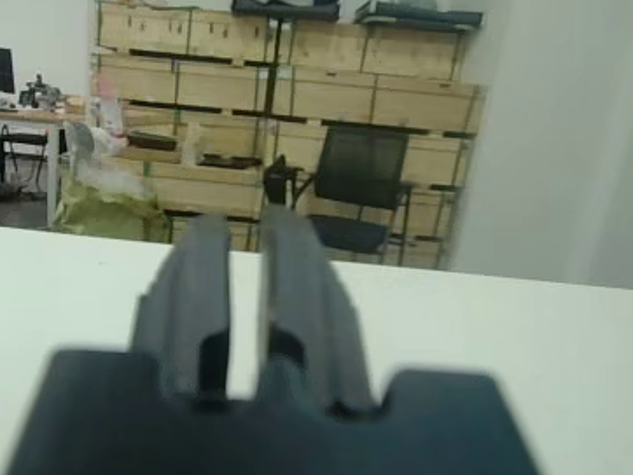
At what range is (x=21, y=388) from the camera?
0.306 m

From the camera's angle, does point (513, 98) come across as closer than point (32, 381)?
No

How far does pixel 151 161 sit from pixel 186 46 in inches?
26.10

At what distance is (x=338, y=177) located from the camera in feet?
8.706

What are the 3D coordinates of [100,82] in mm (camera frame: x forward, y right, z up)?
(2793, -1203, 869)

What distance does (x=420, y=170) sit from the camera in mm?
2813

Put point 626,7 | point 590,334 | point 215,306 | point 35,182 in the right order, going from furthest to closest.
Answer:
point 35,182, point 626,7, point 590,334, point 215,306

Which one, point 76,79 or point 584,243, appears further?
point 76,79

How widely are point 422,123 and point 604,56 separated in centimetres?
79.9

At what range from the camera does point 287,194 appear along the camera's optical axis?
2704mm

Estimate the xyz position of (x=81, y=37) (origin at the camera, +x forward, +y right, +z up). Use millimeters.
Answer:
(4309, -2023, 1736)

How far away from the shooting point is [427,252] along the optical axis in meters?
2.931

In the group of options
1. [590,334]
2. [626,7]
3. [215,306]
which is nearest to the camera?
[215,306]

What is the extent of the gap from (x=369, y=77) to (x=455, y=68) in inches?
17.36

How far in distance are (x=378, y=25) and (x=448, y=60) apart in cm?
40.6

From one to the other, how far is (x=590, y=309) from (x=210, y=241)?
63.9cm

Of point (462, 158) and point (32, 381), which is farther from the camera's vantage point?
point (462, 158)

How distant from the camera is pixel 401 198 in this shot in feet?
8.600

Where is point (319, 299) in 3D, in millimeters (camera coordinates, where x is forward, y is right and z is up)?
(86, 0, -10)

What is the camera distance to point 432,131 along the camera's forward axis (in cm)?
277.8

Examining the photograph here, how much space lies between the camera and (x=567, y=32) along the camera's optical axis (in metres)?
2.493

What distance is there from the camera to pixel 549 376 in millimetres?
444

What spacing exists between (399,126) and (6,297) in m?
2.505
